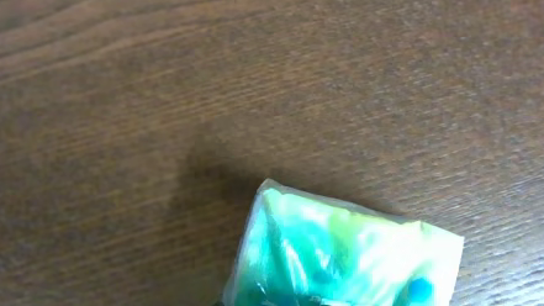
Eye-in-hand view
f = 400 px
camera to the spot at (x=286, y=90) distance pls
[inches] 4.9 in
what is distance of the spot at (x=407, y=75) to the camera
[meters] 0.127 m
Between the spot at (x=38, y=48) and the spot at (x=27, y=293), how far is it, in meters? 0.071 m
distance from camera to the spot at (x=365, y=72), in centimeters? 12.6 cm
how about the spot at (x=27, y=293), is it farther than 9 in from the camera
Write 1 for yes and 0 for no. 0
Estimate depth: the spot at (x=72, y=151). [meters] 0.116 m
